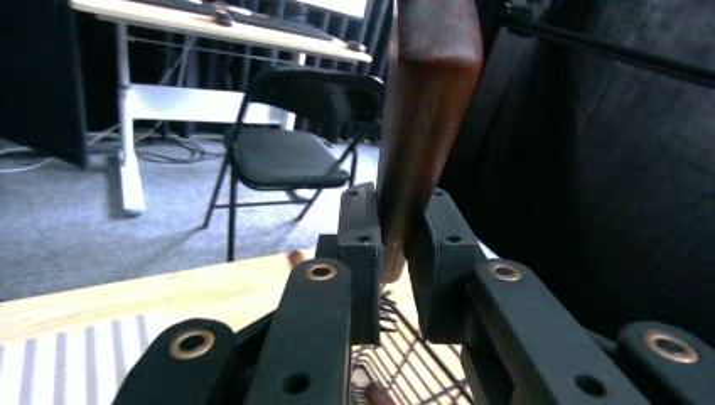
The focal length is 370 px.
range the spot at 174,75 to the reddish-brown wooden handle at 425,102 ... 1970 mm.
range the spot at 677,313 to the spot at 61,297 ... 1415 mm.
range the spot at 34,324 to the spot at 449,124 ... 472 mm.
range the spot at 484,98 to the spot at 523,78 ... 162 mm.
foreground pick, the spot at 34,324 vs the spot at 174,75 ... The spot at 34,324.
